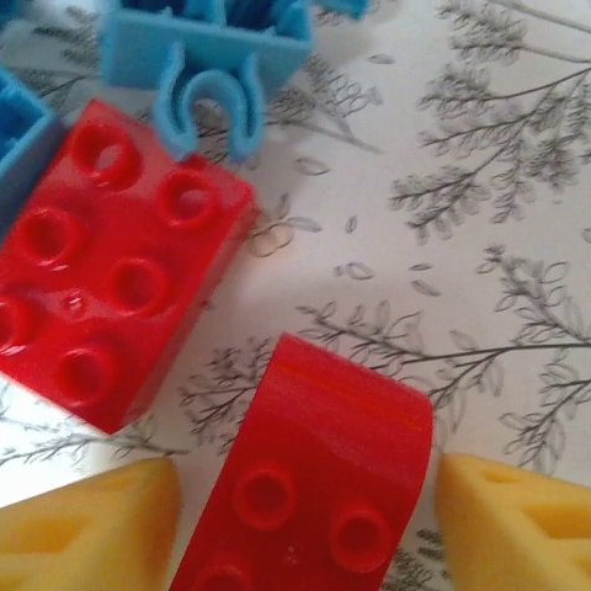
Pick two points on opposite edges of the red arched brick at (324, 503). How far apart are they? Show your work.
Real span ~ 3.0 cm
Edge pixels: (226, 460), (402, 537)
Span in pixels = sqrt((402 - 226)**2 + (537 - 460)**2) = 192 px
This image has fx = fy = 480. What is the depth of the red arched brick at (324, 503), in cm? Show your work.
Depth = focal length * real span / span in pixels = 480 * 3.0 / 192 = 7.5 cm
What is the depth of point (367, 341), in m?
0.098
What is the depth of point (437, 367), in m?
0.098
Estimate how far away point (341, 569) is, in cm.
7.5
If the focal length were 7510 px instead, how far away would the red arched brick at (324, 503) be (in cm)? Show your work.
Depth = focal length * real span / span in pixels = 7510 * 3.0 / 192 = 117.3 cm
